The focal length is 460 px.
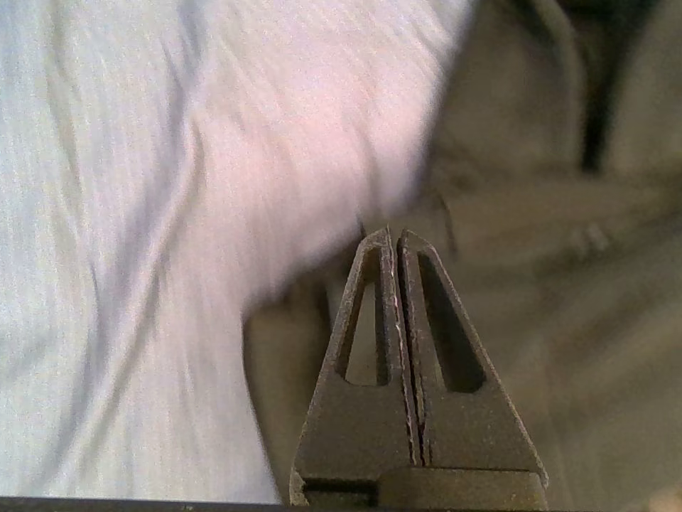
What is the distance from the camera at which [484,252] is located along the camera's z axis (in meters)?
0.333

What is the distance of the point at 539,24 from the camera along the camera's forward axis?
355 mm

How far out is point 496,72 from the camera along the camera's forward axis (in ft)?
1.160

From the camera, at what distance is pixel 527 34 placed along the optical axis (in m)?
0.357

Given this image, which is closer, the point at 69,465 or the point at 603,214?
the point at 69,465

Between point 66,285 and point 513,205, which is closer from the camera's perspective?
point 66,285

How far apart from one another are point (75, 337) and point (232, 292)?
9.0 cm

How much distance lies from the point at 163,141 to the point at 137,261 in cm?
7.1

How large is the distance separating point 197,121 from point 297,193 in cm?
7.5

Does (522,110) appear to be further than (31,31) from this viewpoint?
Yes

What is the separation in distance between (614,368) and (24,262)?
40.6 centimetres

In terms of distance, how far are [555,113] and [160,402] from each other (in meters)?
0.352

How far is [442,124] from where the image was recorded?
1.119 feet

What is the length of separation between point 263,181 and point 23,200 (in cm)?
13.1

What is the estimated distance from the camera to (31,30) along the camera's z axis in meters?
0.246

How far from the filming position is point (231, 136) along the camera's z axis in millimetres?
287

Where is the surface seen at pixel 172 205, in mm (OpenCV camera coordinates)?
(-99, -30, 275)

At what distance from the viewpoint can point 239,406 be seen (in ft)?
0.969

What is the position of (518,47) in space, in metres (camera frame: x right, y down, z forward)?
(0.139, -0.164, 0.357)

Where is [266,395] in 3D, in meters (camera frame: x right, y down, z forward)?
(-0.046, 0.086, 0.285)

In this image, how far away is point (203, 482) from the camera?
28.8 cm
